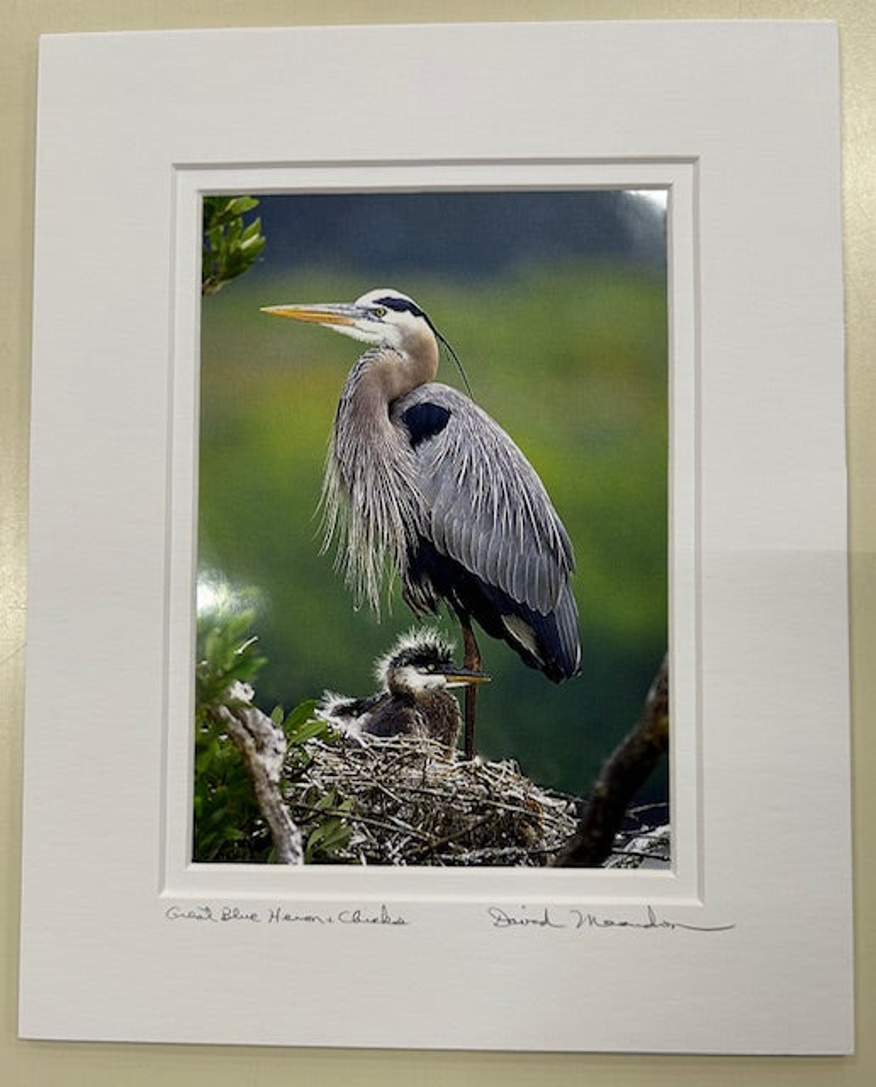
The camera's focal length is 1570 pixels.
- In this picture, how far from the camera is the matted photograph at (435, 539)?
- It's roughly 0.397 m from the lens.
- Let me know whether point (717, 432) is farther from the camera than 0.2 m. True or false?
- true
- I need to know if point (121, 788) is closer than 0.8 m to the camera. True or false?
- true
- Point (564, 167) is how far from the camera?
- I'd estimate 0.393 m.
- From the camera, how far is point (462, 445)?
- 0.396 m or so.
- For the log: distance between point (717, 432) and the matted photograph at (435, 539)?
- roughly 0.075 m
